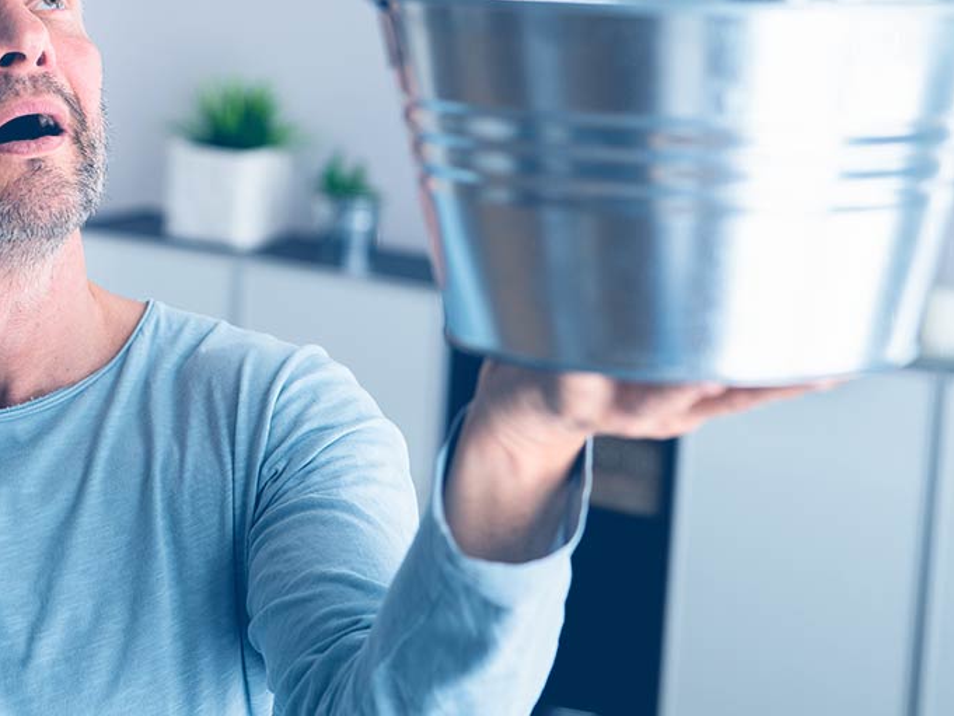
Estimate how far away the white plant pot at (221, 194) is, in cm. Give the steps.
Edge pixels: (163, 194), (294, 194)
True size ≈ 27.7 cm
Size in the image = 294 − 163 = 131 px
Focal length ≈ 1760 px
Depth = focal length × true size / size in the image = 1760 × 27.7 / 131 = 372.2 cm
